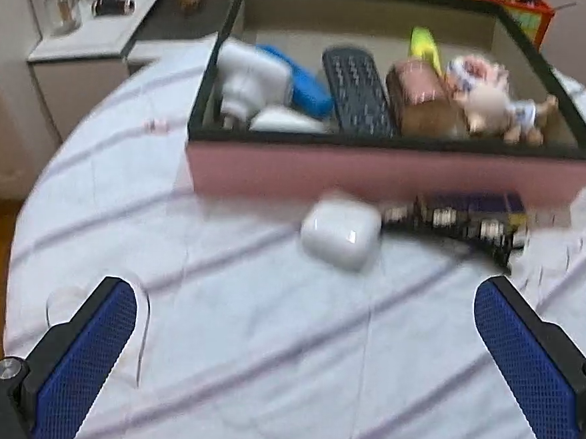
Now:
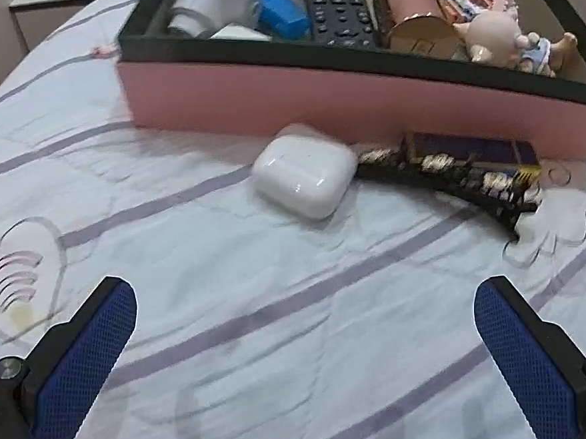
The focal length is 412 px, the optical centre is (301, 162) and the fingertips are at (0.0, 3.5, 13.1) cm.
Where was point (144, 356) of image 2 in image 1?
[225, 376]
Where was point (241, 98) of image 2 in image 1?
[288, 172]
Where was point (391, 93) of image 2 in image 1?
[406, 164]
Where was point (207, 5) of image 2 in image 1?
[251, 90]
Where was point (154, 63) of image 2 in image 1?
[215, 144]
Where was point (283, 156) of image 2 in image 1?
[324, 217]
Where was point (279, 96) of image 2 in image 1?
[317, 169]
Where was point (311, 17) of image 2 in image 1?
[335, 96]
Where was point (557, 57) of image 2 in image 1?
[541, 118]
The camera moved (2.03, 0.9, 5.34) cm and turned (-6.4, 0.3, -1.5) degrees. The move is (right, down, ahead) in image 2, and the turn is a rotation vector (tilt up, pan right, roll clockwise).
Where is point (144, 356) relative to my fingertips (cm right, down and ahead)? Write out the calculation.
In image 1: (225, 376)
Lens distortion: too large to triangulate
Depth ≈ 14.1 cm
Right of the camera ≈ -6.2 cm
Down from the camera ≈ 7.7 cm
Offset = (right, down, depth) − fingertips = (-6.2, 7.7, 14.1) − (0.0, 3.5, 13.1) = (-6.2, 4.2, 1.0) cm
Would the fingertips close on that exact spot? no
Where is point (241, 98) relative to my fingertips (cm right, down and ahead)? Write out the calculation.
In image 1: (288, 172)
Lens distortion: small
With the camera's turn undone = (288, 172) rotated by (6.4, -0.3, 1.5) degrees = (286, 126)
Shift in x = 286 − 241 = 45 px
Pixels from centre = 286 − 301 = -15 px
Depth = (focal length × move right − pixels from centre × move ahead) / shift = (412 × 2.03 − (-15) × 5.34) / 45 = (836.36 − (-80.1)) / 45 = 916.46 / 45 = 20.4 cm
Right of the camera = (x − centre x) × depth / focal length = (241 − 301) × 20.4 / 412 = -3.0 cm
Down from the camera = (y − centre y) × depth / focal length = (98 − 162) × 20.4 / 412 = -3.2 cm
Offset = (right, down, depth) − fingertips = (-3.0, -3.2, 20.4) − (0.0, 3.5, 13.1) = (-3.0, -6.7, 7.3) cm
Would the fingertips close on that exact spot? no
